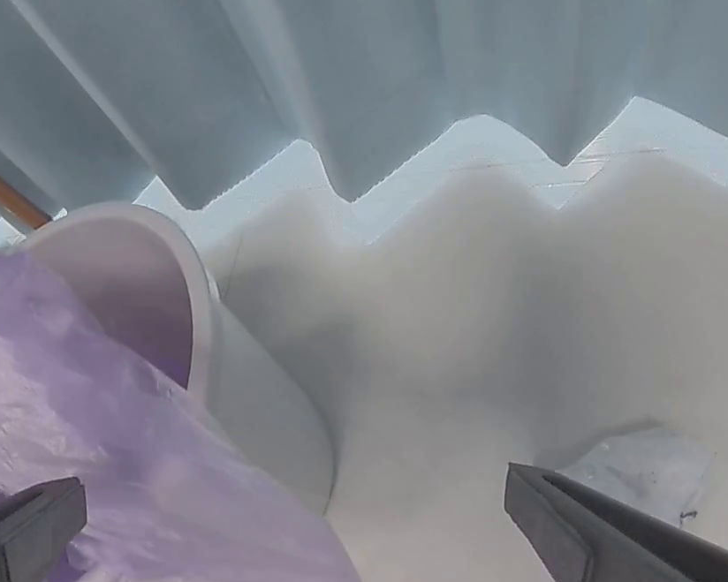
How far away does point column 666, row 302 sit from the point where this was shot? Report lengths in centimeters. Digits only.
36.7
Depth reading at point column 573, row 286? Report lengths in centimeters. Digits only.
40.1
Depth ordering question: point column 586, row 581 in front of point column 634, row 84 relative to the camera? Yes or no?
yes
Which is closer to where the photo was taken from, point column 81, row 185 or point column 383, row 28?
point column 383, row 28
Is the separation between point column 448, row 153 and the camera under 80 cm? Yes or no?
yes
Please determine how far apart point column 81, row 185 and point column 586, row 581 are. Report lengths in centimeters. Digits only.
64.1
